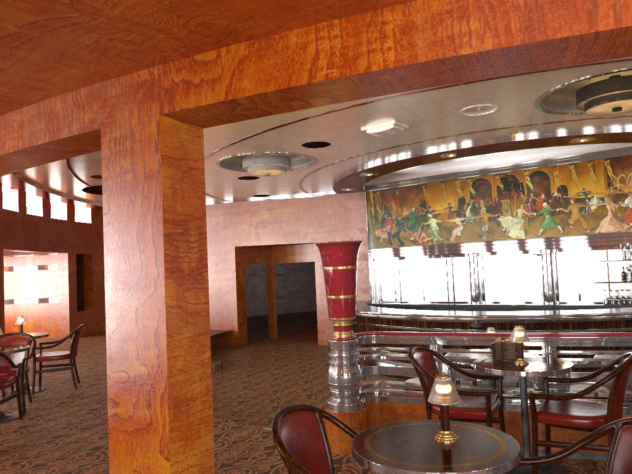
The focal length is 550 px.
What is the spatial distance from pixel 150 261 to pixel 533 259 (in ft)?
32.0

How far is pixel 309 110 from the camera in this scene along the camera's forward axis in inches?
244

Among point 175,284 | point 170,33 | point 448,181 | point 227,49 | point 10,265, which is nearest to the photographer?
point 170,33

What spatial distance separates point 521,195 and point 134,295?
9.64m

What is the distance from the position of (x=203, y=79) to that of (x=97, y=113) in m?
0.58

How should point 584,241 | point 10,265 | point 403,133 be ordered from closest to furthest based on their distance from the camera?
point 403,133 < point 584,241 < point 10,265

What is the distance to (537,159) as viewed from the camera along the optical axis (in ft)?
33.9

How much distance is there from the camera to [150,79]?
2188mm

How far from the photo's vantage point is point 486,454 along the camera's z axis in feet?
6.50

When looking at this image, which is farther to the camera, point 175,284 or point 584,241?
point 584,241

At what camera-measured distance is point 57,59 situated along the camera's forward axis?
6.80 feet

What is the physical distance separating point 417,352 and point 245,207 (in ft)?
32.6

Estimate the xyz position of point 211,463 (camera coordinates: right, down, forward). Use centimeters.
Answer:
(-44, 93, 231)

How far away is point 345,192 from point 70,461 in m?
9.15

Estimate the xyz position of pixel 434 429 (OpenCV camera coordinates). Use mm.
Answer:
(499, 780, 2311)

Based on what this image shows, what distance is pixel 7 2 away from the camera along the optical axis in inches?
64.2

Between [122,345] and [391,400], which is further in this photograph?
[391,400]

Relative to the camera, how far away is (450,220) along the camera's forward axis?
37.5 ft

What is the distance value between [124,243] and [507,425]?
3.13m

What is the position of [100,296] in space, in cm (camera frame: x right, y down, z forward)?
(-566, 137, 1441)

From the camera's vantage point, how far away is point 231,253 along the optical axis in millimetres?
13565

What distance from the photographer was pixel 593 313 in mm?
7520
